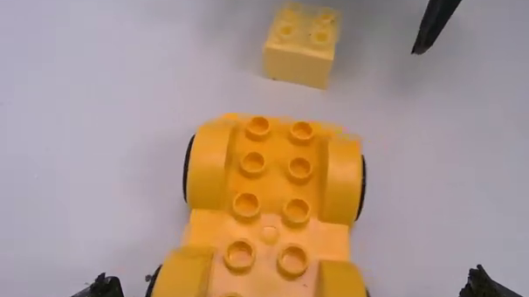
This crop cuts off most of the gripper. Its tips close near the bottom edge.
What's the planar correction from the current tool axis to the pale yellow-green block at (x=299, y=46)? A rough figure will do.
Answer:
Aligning the claw with the pale yellow-green block at (x=299, y=46) in gripper coordinates takes 1 centimetre to the right and 6 centimetres up.
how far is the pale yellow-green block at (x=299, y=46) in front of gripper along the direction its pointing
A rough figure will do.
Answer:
To be level with the pale yellow-green block at (x=299, y=46), the gripper must still advance 10 centimetres.
